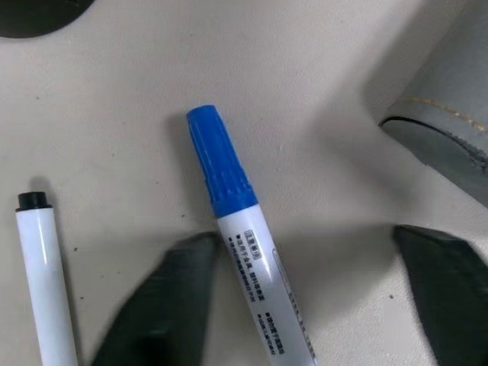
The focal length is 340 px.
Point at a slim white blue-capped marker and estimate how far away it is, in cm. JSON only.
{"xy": [248, 275], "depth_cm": 10.0}
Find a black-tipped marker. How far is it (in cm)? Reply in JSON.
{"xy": [47, 288], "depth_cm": 10.5}
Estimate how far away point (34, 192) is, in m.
0.106
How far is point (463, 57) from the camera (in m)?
0.084
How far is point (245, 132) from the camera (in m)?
0.110
